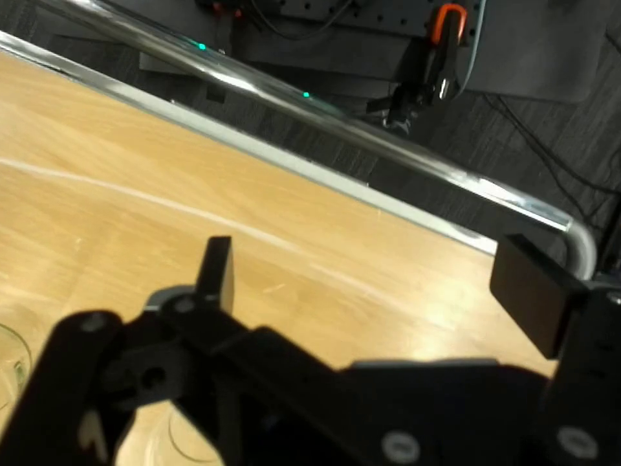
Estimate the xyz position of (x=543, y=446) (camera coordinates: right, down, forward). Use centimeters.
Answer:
(3.2, 3.0, 6.7)

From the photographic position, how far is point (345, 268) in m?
0.390

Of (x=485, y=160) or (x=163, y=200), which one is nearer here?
(x=163, y=200)

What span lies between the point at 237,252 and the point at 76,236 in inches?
4.73

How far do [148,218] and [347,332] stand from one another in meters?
0.186

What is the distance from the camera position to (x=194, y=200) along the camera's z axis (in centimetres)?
35.9

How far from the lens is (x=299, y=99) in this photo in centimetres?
37.6

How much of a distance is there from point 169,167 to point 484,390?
0.308 m

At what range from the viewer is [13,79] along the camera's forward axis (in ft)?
1.055

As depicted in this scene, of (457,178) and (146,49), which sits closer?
(146,49)

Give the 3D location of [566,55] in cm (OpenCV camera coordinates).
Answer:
(27.1, -18.8, 51.6)

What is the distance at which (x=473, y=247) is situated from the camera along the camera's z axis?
0.407m

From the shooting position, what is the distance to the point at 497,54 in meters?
0.502

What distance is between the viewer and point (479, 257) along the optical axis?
0.408 meters

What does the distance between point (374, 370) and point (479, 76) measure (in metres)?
0.483

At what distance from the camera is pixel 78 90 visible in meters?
0.330

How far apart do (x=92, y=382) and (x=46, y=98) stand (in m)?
0.311

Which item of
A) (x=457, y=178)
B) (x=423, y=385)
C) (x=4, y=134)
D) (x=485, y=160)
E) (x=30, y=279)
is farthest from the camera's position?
(x=485, y=160)

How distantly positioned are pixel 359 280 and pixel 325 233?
5.0cm

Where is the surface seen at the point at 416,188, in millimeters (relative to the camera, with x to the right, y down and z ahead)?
(267, -113, 1218)

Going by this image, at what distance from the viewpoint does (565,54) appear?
0.515m

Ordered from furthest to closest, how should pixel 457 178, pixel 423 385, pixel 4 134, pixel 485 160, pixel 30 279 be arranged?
pixel 485 160, pixel 457 178, pixel 30 279, pixel 4 134, pixel 423 385
